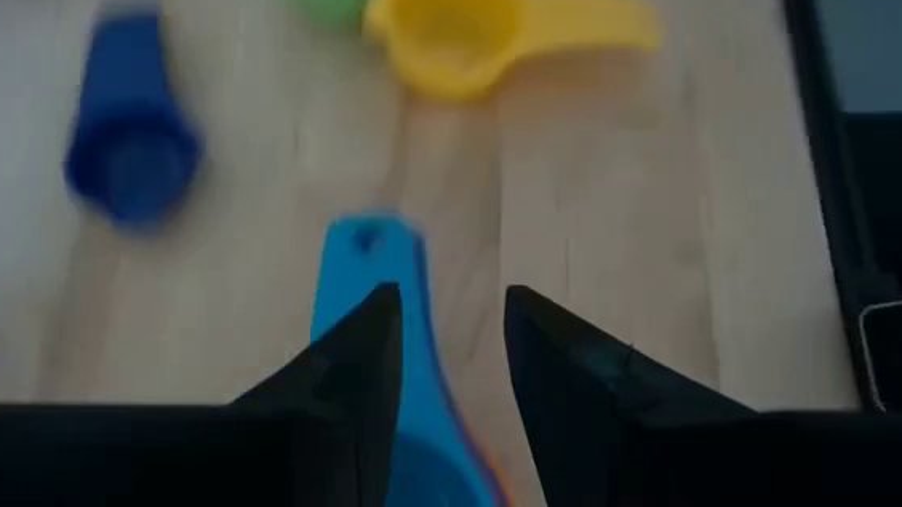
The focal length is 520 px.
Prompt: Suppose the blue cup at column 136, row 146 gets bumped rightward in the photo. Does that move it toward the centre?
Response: yes

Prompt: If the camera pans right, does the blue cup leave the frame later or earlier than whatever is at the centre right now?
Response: earlier

